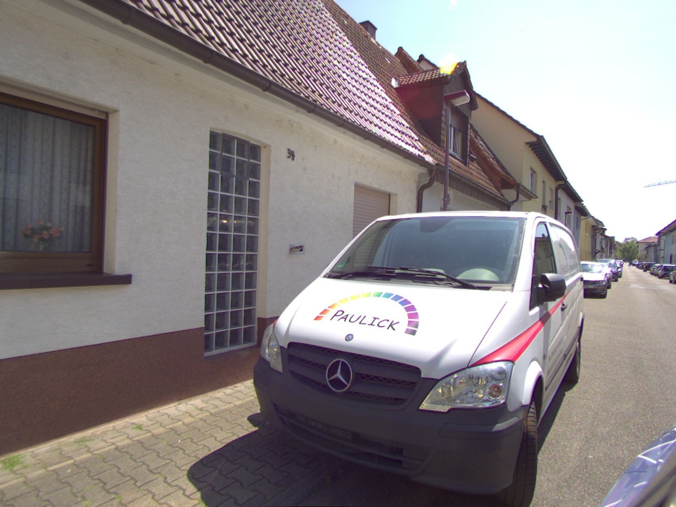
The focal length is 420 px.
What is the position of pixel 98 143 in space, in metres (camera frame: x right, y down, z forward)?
(-2.01, -0.89, 3.39)

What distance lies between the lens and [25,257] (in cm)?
298

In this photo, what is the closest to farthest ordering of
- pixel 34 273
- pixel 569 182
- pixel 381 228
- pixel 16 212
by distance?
1. pixel 34 273
2. pixel 16 212
3. pixel 381 228
4. pixel 569 182

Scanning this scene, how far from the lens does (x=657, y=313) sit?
1239cm

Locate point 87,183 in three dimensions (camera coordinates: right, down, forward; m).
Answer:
(-2.19, -0.59, 3.55)

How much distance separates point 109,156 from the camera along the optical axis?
134 inches

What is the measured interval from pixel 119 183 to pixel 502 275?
306 cm

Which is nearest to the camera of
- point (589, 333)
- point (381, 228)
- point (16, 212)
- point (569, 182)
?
point (16, 212)

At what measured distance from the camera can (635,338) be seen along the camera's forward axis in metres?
8.32

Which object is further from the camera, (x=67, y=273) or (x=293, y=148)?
(x=293, y=148)

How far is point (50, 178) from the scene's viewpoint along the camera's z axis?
135 inches

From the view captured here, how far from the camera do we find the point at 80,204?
362 centimetres

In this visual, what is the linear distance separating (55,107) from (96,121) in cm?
30

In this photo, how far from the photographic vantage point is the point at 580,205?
115 feet

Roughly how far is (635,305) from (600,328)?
21.8ft

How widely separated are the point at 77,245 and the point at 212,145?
5.20 feet

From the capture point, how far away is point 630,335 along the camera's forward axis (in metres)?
8.64

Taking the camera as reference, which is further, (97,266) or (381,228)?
(381,228)

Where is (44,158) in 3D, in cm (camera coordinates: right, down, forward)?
(-245, -76, 336)

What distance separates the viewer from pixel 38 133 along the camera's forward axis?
3.28 metres

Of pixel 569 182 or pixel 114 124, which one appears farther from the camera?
pixel 569 182

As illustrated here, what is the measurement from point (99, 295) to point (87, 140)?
4.44ft

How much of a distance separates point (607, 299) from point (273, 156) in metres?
16.4
